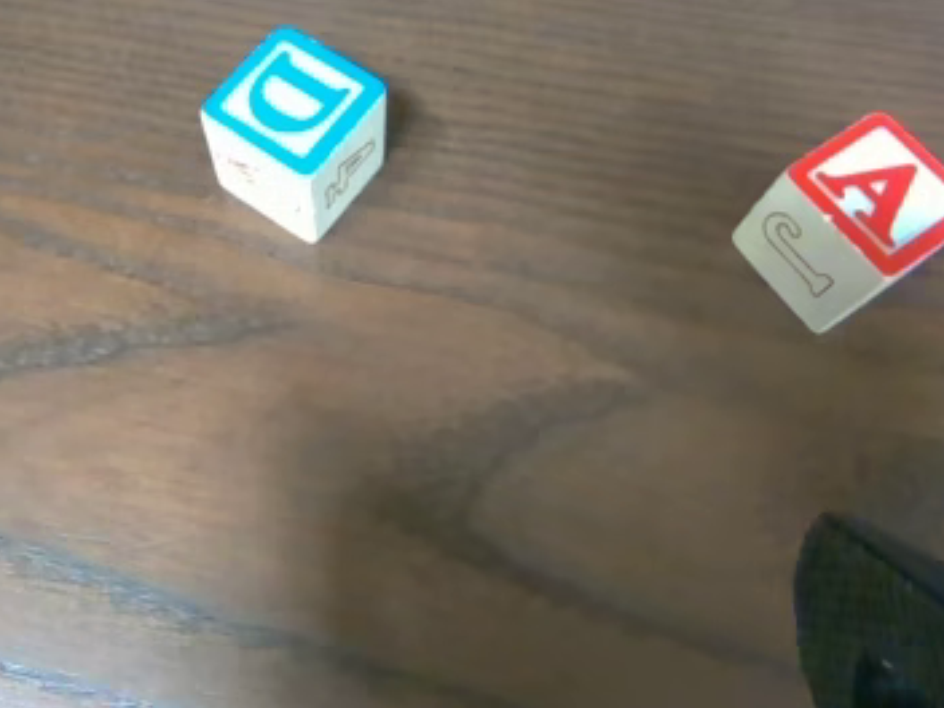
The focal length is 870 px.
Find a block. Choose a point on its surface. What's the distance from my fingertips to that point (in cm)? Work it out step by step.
Where the fingertips would meet: at (357, 587), depth ≈ 9.5 cm
Block: at (864, 207), depth ≈ 17.2 cm
Forward = object depth - fingertip depth = 17.2 - 9.5 = 7.7 cm
Right of the fingertips ≈ 10.1 cm
Down from the fingertips ≈ -4.7 cm
Total distance = √(forward² + right² + down²) = √(7.7² + 10.1² + (-4.7)²) = 13.5 cm
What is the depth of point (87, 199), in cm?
20.5
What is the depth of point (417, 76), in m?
0.220
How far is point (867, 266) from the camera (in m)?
0.168
